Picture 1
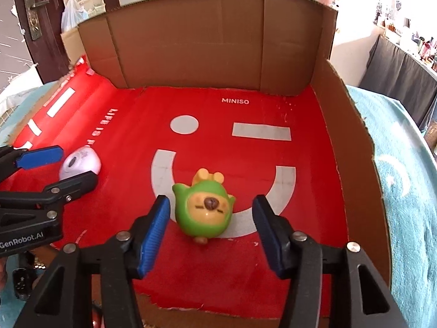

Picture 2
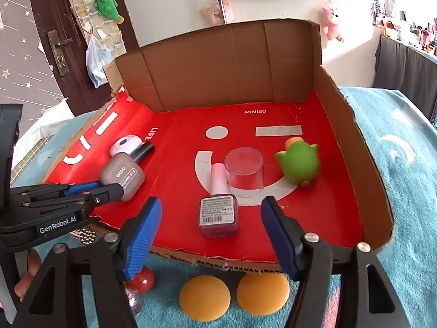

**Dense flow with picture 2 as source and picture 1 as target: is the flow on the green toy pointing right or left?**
Left.

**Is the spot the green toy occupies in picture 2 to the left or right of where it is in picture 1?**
Right.

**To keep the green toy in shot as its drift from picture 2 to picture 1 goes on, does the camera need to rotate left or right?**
Left.

